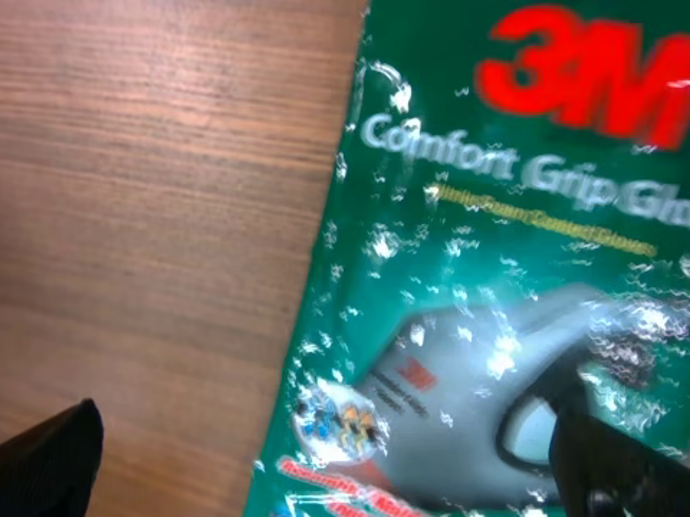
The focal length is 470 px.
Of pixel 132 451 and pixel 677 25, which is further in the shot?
pixel 132 451

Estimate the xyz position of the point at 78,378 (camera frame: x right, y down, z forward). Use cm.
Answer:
(-12.1, 5.4, 20.5)

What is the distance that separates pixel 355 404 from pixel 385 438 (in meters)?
0.016

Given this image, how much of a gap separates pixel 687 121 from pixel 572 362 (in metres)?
0.080

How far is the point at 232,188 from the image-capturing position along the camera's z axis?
0.176 meters

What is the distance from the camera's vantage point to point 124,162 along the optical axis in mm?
182

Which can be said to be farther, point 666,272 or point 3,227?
point 3,227

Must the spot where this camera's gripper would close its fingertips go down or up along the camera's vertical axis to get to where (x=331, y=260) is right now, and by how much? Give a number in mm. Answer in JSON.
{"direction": "up", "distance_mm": 34}

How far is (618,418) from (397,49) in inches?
5.55

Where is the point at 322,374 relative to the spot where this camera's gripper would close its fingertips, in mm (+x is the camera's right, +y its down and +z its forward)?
(-4, 8, 77)

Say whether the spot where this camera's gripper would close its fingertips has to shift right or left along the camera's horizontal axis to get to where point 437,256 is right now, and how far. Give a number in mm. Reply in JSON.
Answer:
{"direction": "right", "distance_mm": 35}

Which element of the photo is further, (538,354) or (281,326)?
(281,326)

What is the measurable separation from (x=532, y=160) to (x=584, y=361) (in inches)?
2.64

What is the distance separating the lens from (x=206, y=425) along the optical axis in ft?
0.646

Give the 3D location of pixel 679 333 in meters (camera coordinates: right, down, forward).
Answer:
(0.105, 0.024, 0.149)

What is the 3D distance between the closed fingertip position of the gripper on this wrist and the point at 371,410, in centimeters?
7.8

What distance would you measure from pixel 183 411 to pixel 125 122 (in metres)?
0.122

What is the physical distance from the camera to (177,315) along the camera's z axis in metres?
0.190

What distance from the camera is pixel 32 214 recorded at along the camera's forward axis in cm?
19.4

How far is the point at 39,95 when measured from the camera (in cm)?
18.4

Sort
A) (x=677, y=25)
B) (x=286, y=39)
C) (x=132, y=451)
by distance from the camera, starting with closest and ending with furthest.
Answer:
(x=677, y=25)
(x=286, y=39)
(x=132, y=451)

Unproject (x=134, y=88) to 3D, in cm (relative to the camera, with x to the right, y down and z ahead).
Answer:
(-8.2, -6.6, 17.6)

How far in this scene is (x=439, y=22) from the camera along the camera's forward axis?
0.147m

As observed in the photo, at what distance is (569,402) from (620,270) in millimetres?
46

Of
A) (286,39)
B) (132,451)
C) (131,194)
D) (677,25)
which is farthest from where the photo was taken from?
(132,451)

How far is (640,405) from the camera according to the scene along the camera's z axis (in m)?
0.155

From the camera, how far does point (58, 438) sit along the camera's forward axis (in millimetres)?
77
